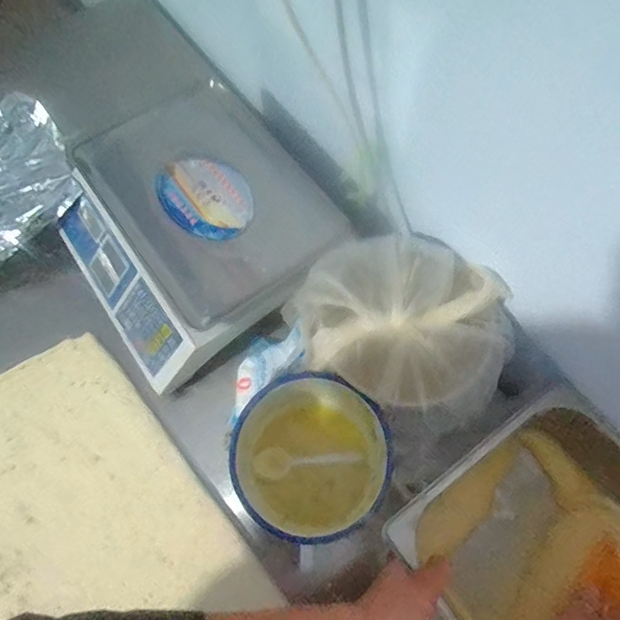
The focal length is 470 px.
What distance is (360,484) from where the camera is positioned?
576 millimetres

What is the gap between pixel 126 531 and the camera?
0.554 meters

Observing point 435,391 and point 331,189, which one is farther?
point 331,189

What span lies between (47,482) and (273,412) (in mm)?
290

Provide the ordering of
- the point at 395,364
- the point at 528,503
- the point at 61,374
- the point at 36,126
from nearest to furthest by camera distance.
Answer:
1. the point at 395,364
2. the point at 528,503
3. the point at 61,374
4. the point at 36,126

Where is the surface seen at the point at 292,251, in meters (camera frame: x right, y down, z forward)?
(-0.021, -0.072, 0.578)

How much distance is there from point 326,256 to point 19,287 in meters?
0.493

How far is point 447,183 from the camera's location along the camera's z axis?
0.533 metres

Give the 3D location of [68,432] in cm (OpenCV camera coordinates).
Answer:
(-30.8, 15.7, 60.1)

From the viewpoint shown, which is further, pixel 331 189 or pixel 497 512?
pixel 331 189

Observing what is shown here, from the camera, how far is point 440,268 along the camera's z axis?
1.693 feet

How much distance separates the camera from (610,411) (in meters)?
0.488

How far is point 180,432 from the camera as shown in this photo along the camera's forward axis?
0.598 metres

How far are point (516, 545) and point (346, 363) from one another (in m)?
0.302

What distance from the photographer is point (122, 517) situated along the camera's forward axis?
1.844ft

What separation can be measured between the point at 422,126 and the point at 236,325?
1.025 ft

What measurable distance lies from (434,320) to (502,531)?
276mm

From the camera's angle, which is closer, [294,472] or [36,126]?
[294,472]

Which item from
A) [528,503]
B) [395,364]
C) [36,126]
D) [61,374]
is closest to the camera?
[395,364]

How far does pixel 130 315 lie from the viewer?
0.617 metres

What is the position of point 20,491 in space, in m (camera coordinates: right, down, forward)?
(-0.357, 0.223, 0.582)

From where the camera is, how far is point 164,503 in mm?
565

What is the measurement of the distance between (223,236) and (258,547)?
376 mm
